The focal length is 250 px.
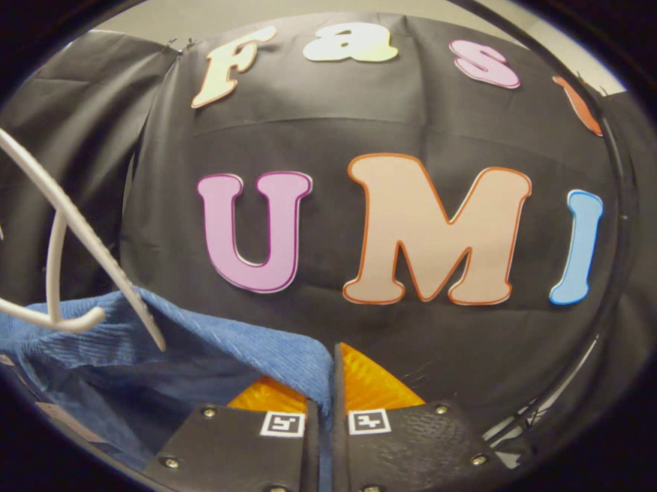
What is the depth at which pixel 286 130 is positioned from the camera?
1.435 feet

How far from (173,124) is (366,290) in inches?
30.10

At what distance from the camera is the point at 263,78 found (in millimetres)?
454

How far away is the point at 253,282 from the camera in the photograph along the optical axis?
0.48 m

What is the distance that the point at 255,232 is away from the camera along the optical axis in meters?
0.47

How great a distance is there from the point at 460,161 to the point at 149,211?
0.76m

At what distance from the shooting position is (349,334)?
0.44 meters

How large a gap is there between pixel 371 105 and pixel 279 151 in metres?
0.22

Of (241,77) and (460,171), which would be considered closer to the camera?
(460,171)

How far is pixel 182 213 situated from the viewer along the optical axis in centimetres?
51.6

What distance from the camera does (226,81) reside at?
0.48 metres

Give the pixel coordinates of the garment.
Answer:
(194, 346)

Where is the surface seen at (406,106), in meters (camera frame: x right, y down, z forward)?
(0.156, -0.313, 0.378)

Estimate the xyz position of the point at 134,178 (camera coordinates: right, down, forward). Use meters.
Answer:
(-0.607, -0.241, 0.533)

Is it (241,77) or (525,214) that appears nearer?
(525,214)

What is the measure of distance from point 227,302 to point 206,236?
180 mm

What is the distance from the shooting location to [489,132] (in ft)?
1.12

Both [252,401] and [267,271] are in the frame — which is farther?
[267,271]
